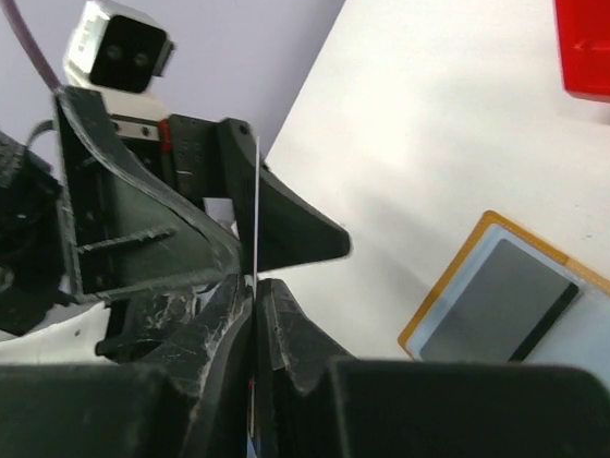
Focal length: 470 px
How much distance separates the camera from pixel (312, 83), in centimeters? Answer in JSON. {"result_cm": 60.7}
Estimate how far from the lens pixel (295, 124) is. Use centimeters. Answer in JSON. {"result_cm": 60.1}
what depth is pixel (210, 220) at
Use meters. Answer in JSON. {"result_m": 0.184}
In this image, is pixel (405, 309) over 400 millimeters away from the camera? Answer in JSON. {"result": false}
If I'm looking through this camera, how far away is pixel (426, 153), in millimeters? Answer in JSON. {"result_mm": 366}
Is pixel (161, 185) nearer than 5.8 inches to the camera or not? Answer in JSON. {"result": false}
